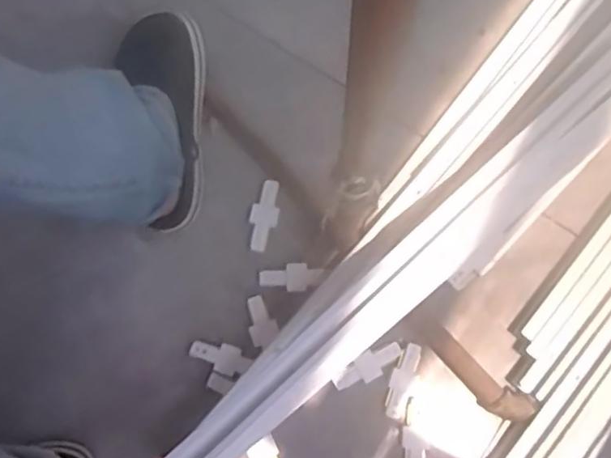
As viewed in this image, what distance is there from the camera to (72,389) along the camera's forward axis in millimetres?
818

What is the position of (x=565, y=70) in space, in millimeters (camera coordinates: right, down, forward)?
(336, -205, 829)

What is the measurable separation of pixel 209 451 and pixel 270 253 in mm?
299

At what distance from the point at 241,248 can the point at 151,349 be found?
0.17 meters

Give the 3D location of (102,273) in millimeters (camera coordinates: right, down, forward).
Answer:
(-255, 55, 817)

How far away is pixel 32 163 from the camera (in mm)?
560

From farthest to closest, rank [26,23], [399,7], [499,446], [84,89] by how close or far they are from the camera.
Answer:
[26,23]
[499,446]
[84,89]
[399,7]

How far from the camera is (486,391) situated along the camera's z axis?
762 mm

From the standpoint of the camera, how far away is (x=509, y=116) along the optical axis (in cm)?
81.5

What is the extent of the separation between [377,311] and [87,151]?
1.048 feet

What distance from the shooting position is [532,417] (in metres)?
0.76

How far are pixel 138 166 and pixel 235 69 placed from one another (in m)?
0.26

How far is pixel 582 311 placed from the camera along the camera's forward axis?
2.595 feet

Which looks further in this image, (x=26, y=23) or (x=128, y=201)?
(x=26, y=23)

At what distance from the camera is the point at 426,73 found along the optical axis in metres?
0.85

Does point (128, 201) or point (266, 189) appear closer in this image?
point (128, 201)

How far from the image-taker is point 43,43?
0.87 m

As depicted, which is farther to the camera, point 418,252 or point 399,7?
point 418,252

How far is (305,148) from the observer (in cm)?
84.2

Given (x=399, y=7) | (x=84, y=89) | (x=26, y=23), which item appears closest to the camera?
(x=399, y=7)

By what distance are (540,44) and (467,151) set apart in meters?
0.18

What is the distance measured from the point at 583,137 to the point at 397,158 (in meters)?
0.23

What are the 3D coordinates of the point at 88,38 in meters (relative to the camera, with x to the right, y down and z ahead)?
(-0.289, -0.254, 0.870)
